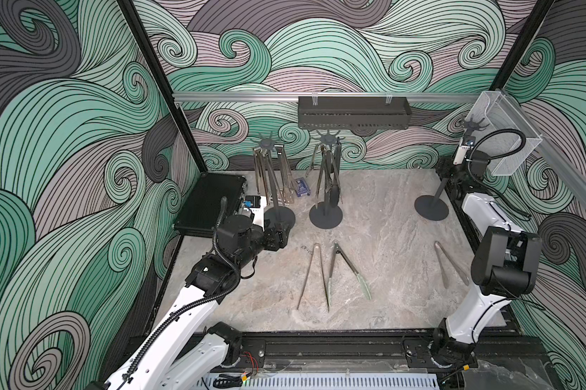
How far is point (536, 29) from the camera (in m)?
0.785
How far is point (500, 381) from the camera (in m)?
0.706
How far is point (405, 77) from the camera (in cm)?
93.7
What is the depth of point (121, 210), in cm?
75.4
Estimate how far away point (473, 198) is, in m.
0.655
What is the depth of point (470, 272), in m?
0.562
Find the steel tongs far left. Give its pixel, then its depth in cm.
(260, 153), 73.2 cm
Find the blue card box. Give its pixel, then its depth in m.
(302, 188), 1.147 m
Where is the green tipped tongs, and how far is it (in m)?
(336, 248), 0.961 m
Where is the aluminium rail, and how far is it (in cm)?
(178, 97), 96.5 cm
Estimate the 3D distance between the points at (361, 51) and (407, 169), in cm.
61.2
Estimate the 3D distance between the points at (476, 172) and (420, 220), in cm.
38.9
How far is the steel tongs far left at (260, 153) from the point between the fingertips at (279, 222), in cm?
20.4
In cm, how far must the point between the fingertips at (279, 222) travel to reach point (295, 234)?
28.8
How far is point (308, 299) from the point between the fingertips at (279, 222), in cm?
30.6
